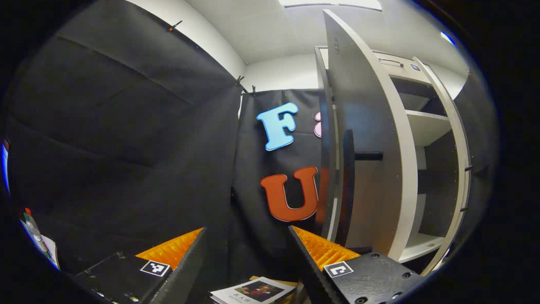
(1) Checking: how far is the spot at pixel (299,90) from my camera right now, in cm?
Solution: Roughly 103.8 centimeters.
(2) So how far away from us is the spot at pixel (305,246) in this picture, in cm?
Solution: Roughly 10.6 centimeters from the viewpoint.
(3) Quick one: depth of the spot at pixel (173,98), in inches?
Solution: Roughly 21.6 inches.
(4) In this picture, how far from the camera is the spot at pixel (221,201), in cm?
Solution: Maybe 74.2 centimeters.
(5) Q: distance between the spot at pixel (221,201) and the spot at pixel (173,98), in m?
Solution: Best guess: 0.578 meters.
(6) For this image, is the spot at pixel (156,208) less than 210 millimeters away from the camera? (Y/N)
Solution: N
